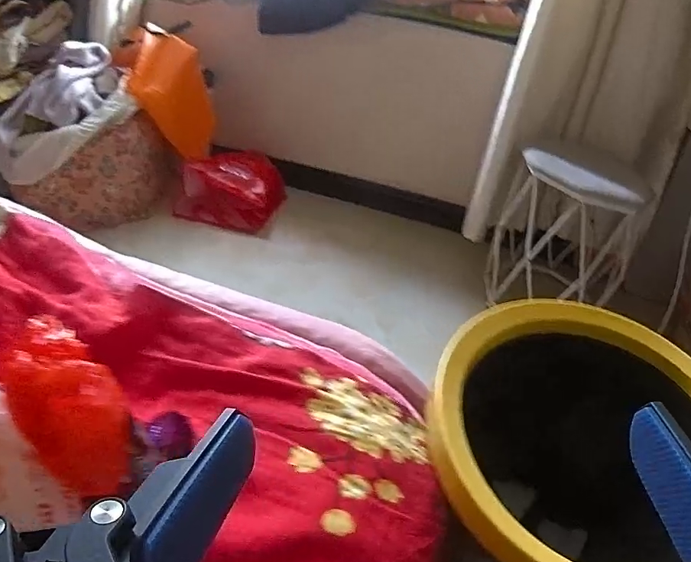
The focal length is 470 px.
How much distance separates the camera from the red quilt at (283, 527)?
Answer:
I'd say 21.9 centimetres.
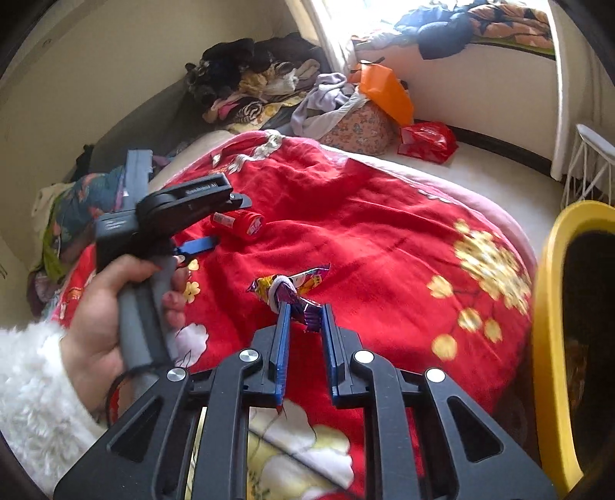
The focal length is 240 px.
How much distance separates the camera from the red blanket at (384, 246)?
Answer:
I'd say 19.2 centimetres.
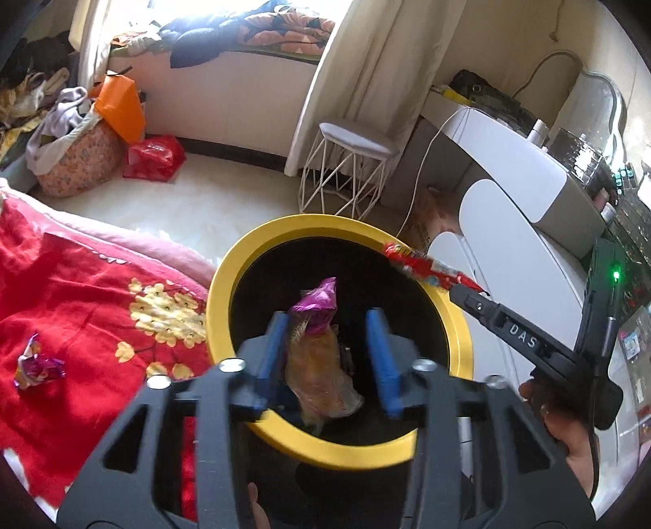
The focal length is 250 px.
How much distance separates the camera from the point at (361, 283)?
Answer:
I'd say 34.4 centimetres.
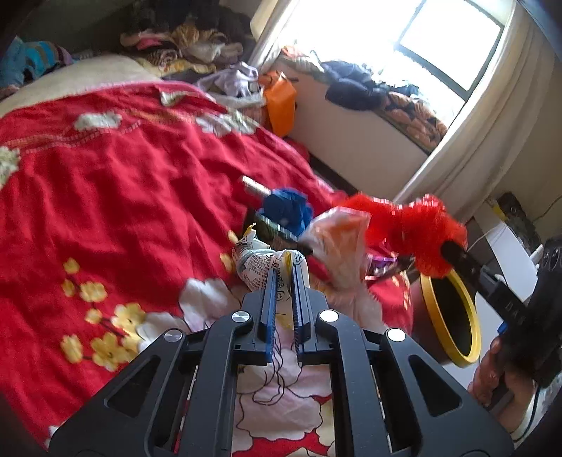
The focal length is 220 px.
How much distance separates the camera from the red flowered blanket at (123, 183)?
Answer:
I'd say 18.9 centimetres.
